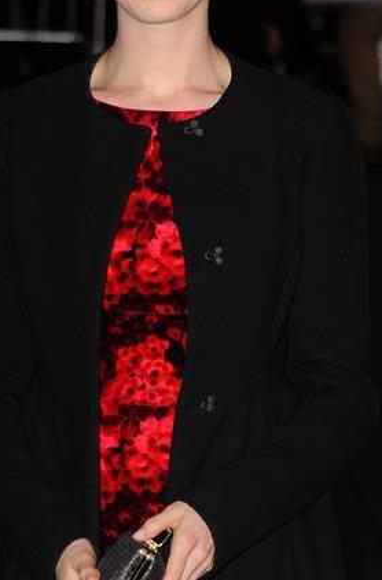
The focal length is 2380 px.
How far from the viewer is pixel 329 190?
9.87 ft

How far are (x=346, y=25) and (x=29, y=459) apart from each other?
1160 cm

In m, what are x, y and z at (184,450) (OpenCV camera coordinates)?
(-0.01, 0.20, 2.99)

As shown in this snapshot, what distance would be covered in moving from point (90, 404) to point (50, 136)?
1.15ft

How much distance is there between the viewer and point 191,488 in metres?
2.97

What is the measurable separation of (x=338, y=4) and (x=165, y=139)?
10872 millimetres

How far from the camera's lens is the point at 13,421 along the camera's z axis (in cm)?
305

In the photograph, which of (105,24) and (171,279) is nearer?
(171,279)

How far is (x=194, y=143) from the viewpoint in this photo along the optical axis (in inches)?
119

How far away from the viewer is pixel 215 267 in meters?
2.98

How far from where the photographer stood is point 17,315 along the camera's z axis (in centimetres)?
308

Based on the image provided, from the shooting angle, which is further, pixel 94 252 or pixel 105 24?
pixel 105 24

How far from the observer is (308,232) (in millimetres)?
2994

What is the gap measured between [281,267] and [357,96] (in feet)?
38.4

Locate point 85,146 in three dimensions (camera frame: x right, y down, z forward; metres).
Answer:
(-0.13, -0.18, 3.04)

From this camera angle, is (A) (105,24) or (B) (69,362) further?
(A) (105,24)

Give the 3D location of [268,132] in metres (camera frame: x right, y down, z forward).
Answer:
(0.10, -0.20, 3.03)

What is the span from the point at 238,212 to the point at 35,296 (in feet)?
0.92

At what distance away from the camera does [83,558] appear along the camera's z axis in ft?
9.34

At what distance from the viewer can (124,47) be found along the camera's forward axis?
3094 millimetres

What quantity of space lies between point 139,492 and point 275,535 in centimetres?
19
